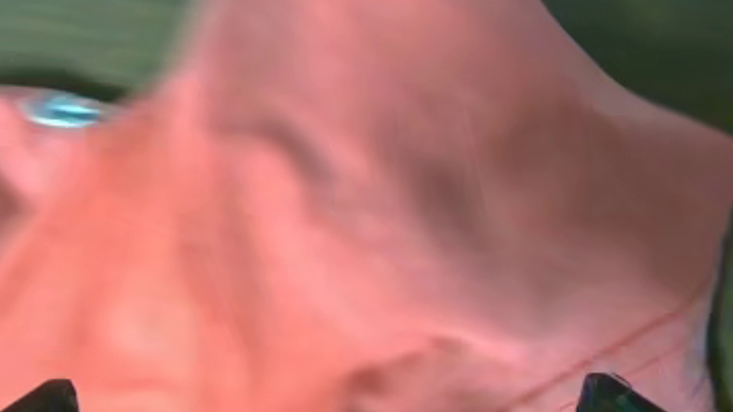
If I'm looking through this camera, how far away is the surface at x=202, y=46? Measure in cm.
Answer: About 17.6 cm.
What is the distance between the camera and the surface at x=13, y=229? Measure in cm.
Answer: About 21.2 cm.
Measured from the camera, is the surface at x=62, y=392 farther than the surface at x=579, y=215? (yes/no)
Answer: No.
